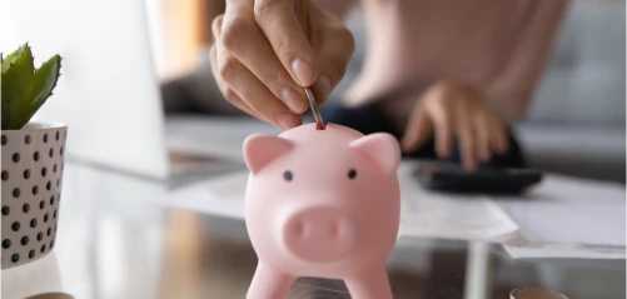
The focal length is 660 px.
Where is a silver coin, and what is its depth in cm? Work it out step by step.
Position in the image: (314, 109)
Endpoints: (307, 88), (322, 129)
Apparent span = √((322 - 307)² + (129 - 88)²) = 44 px
True span ≈ 2.2 cm
Distance from the camera = focal length × true span / apparent span = 660 × 2.2 / 44 = 33.0 cm
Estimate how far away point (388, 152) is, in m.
0.306
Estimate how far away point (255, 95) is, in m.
0.375
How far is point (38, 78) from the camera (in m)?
0.381
